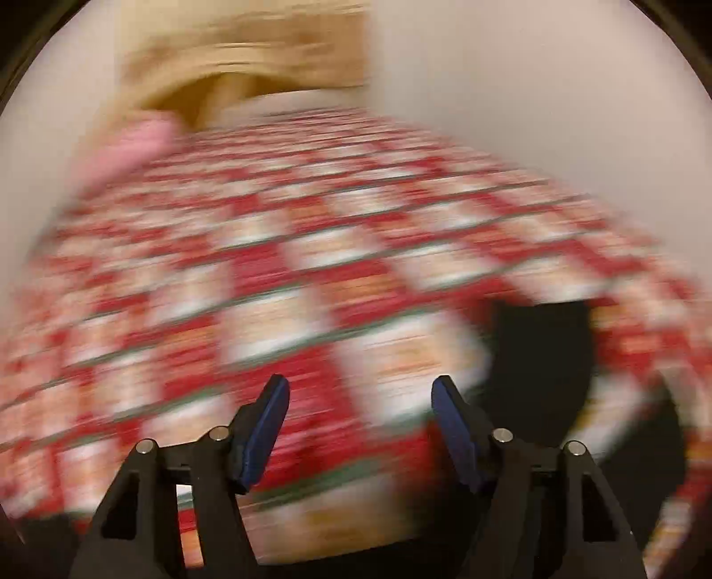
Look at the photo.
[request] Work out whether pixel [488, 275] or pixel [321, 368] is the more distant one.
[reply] pixel [488, 275]
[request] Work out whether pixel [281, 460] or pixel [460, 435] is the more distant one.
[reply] pixel [281, 460]
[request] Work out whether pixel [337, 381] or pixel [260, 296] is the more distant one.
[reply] pixel [260, 296]
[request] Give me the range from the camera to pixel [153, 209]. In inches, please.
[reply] 18.8 inches
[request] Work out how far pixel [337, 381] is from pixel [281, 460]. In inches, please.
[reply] 2.7 inches
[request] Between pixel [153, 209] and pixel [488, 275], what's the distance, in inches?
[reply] 26.9 inches
